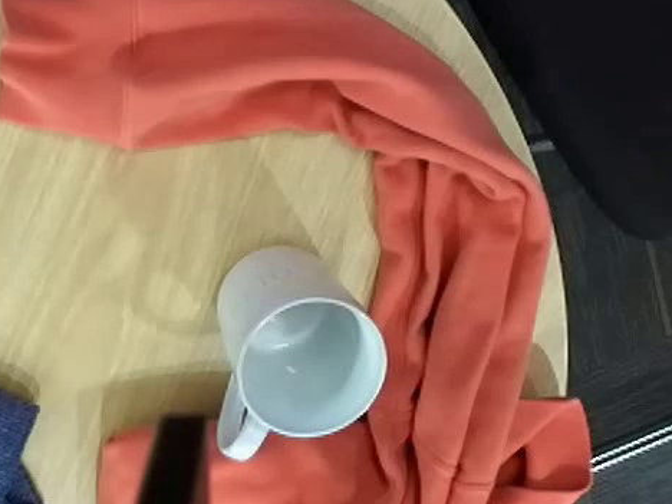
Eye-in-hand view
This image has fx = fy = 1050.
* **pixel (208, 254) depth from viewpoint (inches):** 28.6
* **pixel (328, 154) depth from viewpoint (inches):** 28.5
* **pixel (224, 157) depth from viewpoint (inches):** 27.9
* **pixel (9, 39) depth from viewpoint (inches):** 24.9
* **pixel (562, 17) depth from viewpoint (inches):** 41.0
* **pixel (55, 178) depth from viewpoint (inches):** 27.0
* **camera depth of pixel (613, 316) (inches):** 68.4
